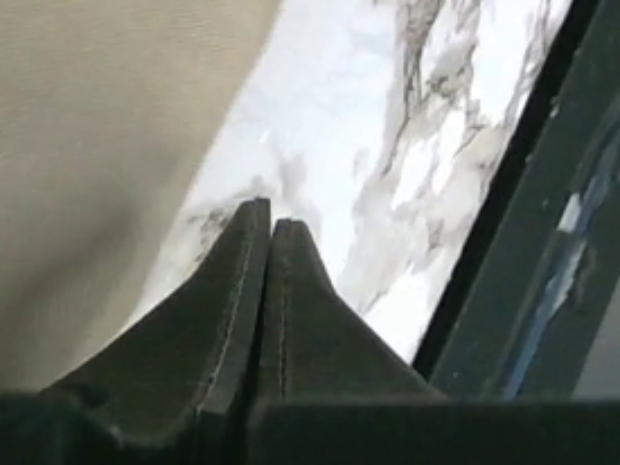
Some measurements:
Q1. In terms of distance to the camera, which is greater: the point at column 494, row 351 or the point at column 605, row 355?
A1. The more distant is the point at column 605, row 355.

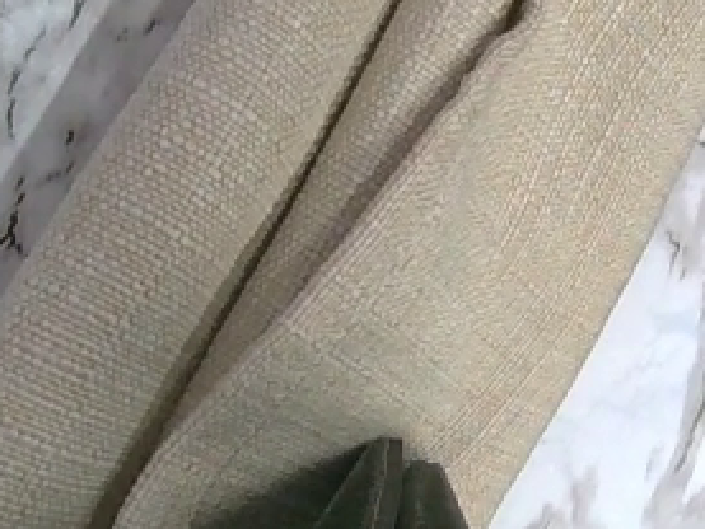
Q2. In terms of distance to the camera, which is greater: the point at column 301, row 359 or the point at column 635, row 441?
A2. The more distant is the point at column 635, row 441.

